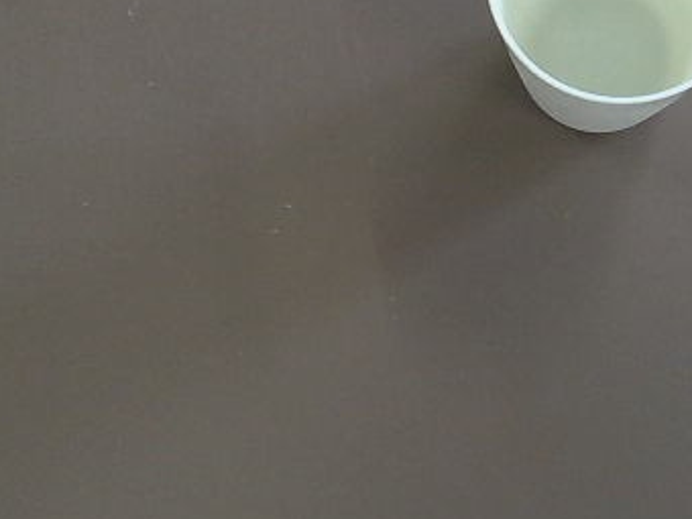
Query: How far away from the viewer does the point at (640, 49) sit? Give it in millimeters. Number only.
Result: 332
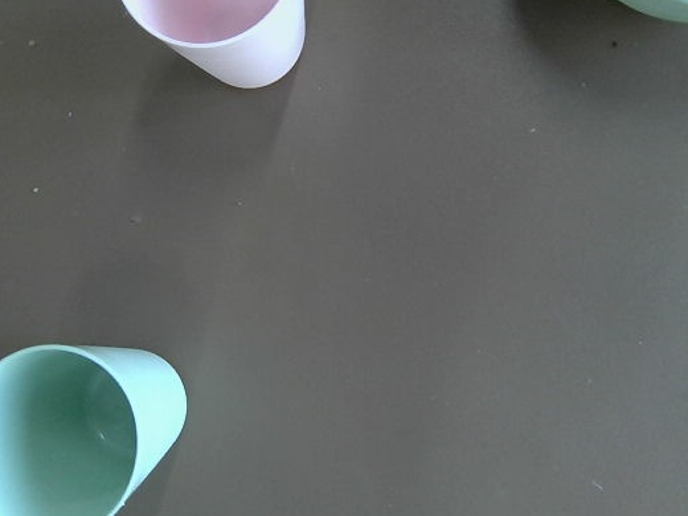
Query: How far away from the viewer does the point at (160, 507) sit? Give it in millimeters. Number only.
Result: 313
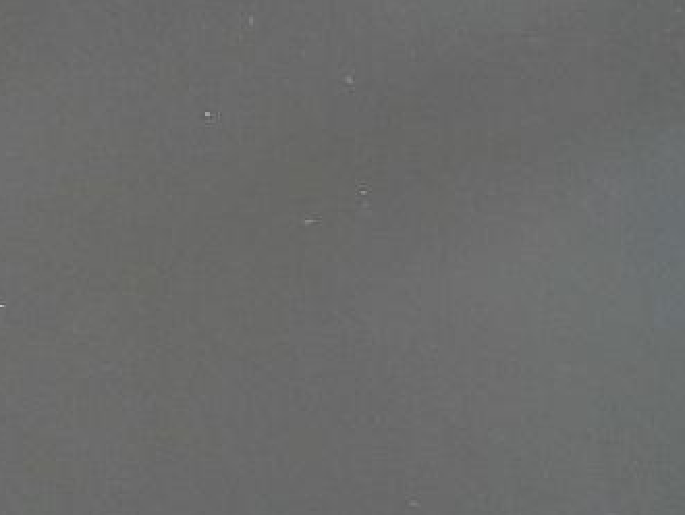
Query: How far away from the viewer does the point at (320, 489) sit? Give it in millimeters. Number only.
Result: 368
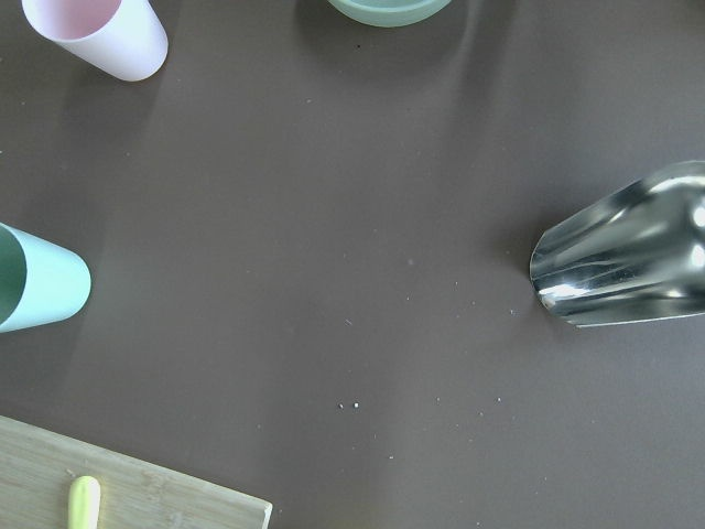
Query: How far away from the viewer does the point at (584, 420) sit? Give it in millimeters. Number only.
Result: 356
